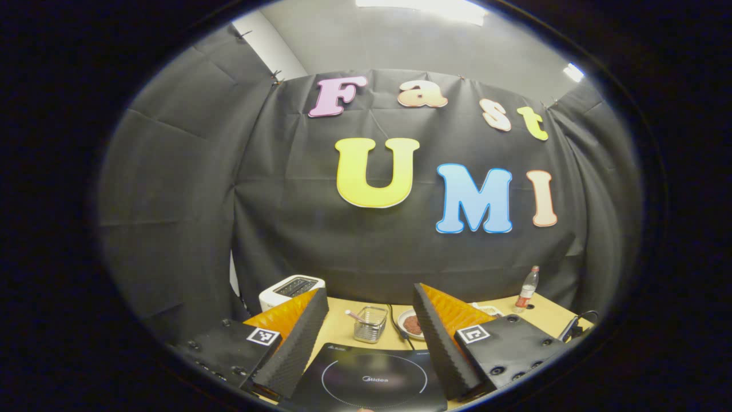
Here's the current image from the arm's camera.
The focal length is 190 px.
[request] Is the surface at (350, 258) farther from the camera than the plate @ (402, 317), or is it the other way around? Answer in a sentence.
[reply] The surface at (350, 258) is deeper.
[request] Can you tell me whether the surface at (337, 147) or the toaster @ (290, 289) is closer to the camera? Answer in a sentence.
[reply] It looks like the toaster @ (290, 289) is nearer.
[request] Please report the distance between the lens and the surface at (464, 311). In mm, please. Answer in a sentence.
[reply] It's roughly 88 millimetres from the lens.
[request] Need depth of the surface at (355, 183) from the camera. In mm, please. Answer in a sentence.
[reply] The surface at (355, 183) sits about 710 millimetres away.
[request] Out of the surface at (457, 118) and the surface at (496, 253), which is closer in? Answer in a sentence.
[reply] The surface at (496, 253) is the nearer one.
[request] distance from camera to the surface at (239, 234) in mm? Tell me briefly.
[reply] 713 millimetres, roughly.
